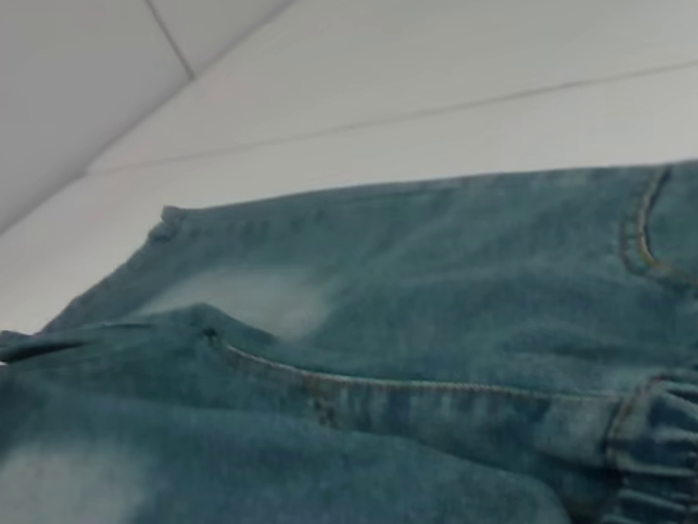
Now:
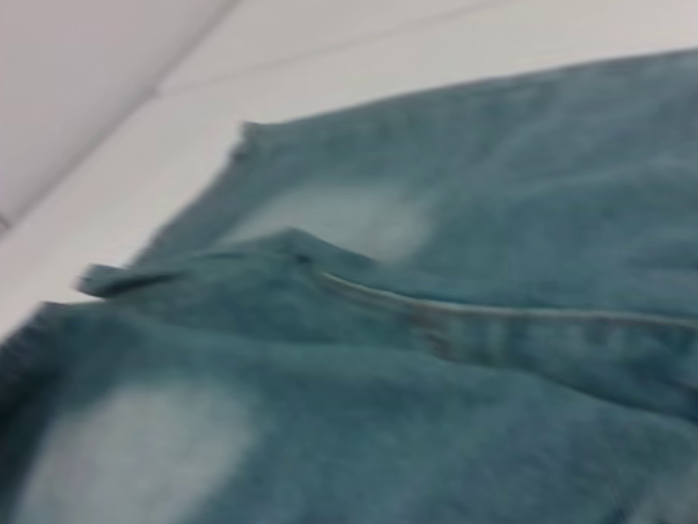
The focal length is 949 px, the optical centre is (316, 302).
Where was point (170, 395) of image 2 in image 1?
[67, 456]
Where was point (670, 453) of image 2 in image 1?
[520, 509]
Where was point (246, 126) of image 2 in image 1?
[167, 210]
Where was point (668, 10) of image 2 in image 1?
[553, 134]
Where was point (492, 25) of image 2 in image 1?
[401, 138]
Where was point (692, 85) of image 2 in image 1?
[566, 199]
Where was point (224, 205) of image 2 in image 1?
[138, 282]
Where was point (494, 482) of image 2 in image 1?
out of view
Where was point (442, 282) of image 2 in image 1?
[335, 357]
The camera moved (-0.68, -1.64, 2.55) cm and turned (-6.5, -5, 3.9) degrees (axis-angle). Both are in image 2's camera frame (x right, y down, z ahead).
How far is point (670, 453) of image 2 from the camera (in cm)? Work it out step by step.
Same point in image 1: (520, 509)
Lens distortion: small
With the camera's turn undone = (520, 509) rotated by (6.5, 5, -3.9) degrees = (614, 385)
Parallax in y = 385 - 453 = -68 px
Pixels from centre = 385 - 302 = 83 px
Depth = (focal length * move down - pixels from centre * move ahead) / parallax = (949 * (-1.64) - 83 * 2.55) / (-68) = (-1556.36 - 211.65) / (-68) = -1768.01 / (-68) = 26.0 cm
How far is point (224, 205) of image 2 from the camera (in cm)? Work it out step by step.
Same point in image 1: (138, 282)
Lens distortion: small
With the camera's turn undone = (138, 282) rotated by (6.5, 5, -3.9) degrees = (217, 184)
Parallax in y = 184 - 205 = -21 px
Pixels from centre = 184 - 302 = -118 px
Depth = (focal length * move down - pixels from centre * move ahead) / parallax = (949 * (-1.64) - (-118) * 2.55) / (-21) = (-1556.36 - (-300.9)) / (-21) = -1255.46 / (-21) = 59.8 cm
